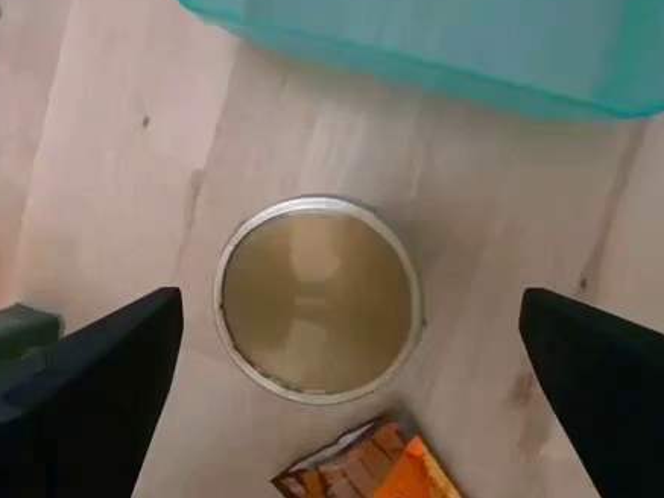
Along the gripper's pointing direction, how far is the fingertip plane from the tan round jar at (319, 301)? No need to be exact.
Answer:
approx. 0.02 m
